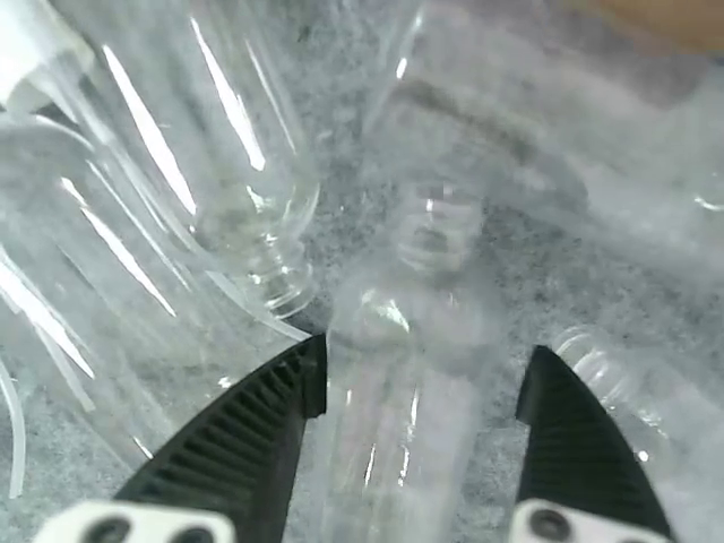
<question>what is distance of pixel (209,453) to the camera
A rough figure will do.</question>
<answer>Judging by eye, pixel (209,453) is 9 cm from the camera.</answer>
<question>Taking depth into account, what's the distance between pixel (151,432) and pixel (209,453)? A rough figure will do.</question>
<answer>The straight-line distance between pixel (151,432) and pixel (209,453) is 9 cm.</answer>
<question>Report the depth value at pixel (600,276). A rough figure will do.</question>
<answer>The camera sees pixel (600,276) at a depth of 15 cm.</answer>
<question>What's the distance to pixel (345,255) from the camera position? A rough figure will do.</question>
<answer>Relative to the camera, pixel (345,255) sits at a depth of 14 cm.</answer>
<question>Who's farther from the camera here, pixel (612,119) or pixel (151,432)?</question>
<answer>Out of pixel (612,119) and pixel (151,432), the one further from the camera is pixel (151,432).</answer>
